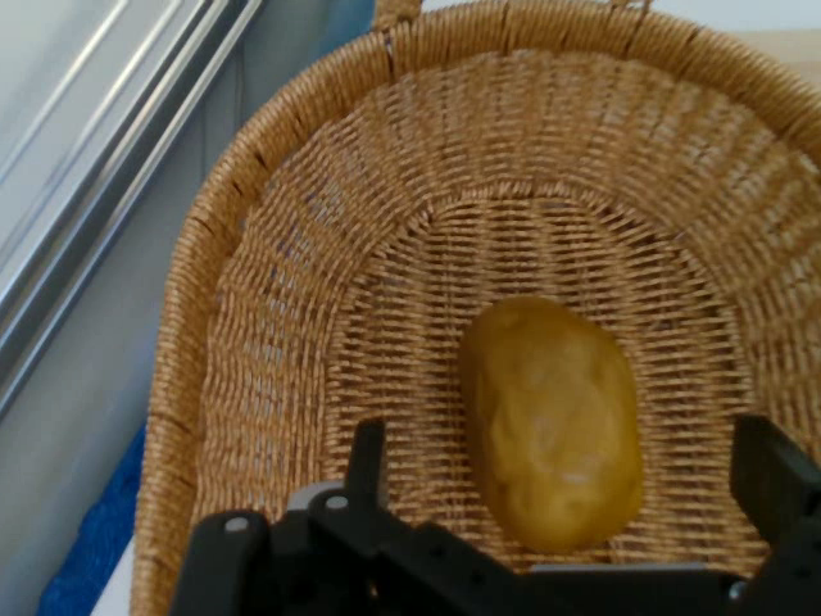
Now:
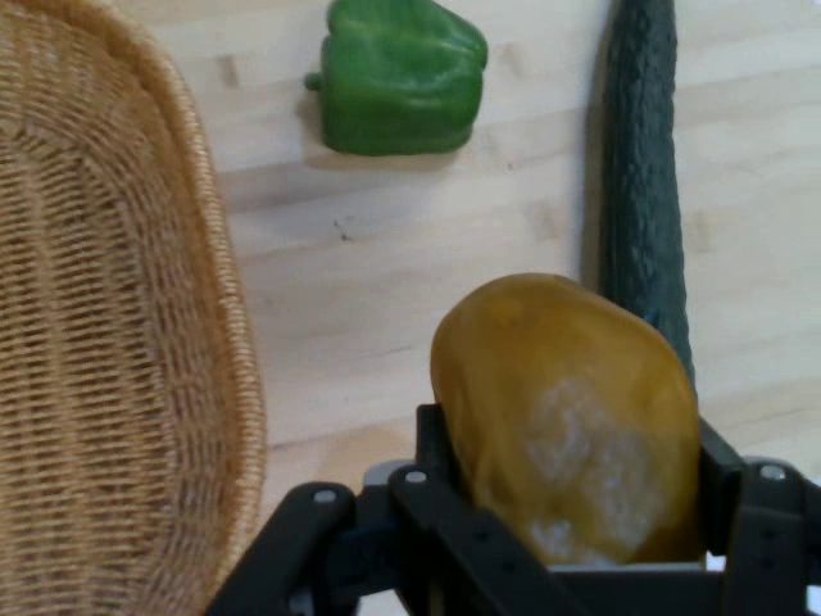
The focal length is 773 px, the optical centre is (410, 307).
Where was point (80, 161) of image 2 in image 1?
[677, 253]
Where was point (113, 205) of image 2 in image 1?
[710, 310]
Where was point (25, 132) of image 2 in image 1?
[613, 210]
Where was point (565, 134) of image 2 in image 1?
out of view
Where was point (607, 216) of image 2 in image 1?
out of view
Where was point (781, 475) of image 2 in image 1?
out of view
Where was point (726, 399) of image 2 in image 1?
out of view
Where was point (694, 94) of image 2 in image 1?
out of view
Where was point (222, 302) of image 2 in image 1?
out of view
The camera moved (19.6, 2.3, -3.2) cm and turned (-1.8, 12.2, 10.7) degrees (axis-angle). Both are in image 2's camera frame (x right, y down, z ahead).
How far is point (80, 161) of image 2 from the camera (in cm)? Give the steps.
In image 1: (677, 253)
Lens distortion: small
Without the rotation = (677, 253) rotated by (1.8, -12.2, -10.7) degrees = (488, 200)
Disparity in x = 488 - 80 = 408 px
Pixels from centre = 488 - 410 = 78 px
Depth = (focal length × move right - pixels from centre × move ahead) / disparity = (773 × 19.6 - 78 × (-3.2)) / 408 = (15150.8 - (-249.6)) / 408 = 15400.4 / 408 = 37.7 cm
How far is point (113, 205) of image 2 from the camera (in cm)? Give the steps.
In image 1: (710, 310)
Lens distortion: small
Without the rotation = (710, 310) rotated by (1.8, -12.2, -10.7) degrees = (527, 248)
Disparity in x = 527 - 113 = 414 px
Pixels from centre = 527 - 410 = 117 px
Depth = (focal length × move right - pixels from centre × move ahead) / disparity = (773 × 19.6 - 117 × (-3.2)) / 414 = (15150.8 - (-374.4)) / 414 = 15525.2 / 414 = 37.5 cm
